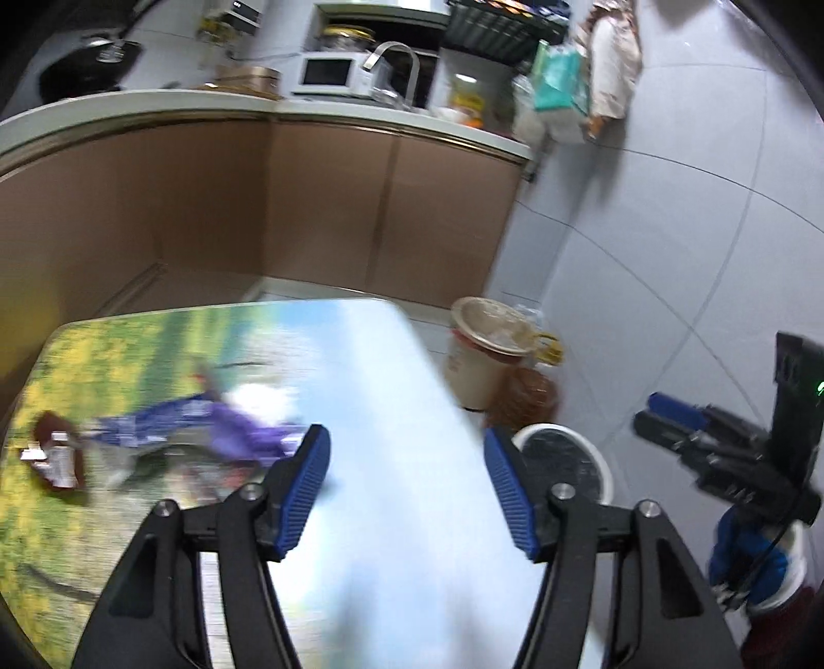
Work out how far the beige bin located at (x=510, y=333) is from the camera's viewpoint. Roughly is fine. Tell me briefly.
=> The distance between the lens and the beige bin located at (x=510, y=333) is 96 cm.
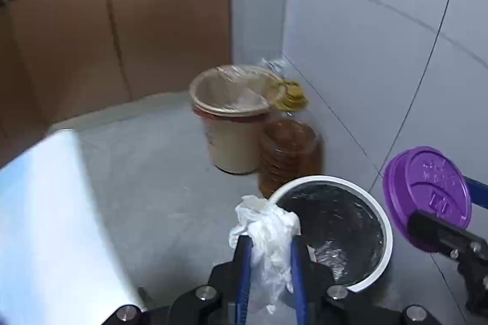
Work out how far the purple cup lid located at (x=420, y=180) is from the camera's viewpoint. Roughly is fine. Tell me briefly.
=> The distance between the lens and the purple cup lid located at (x=420, y=180) is 15 cm.
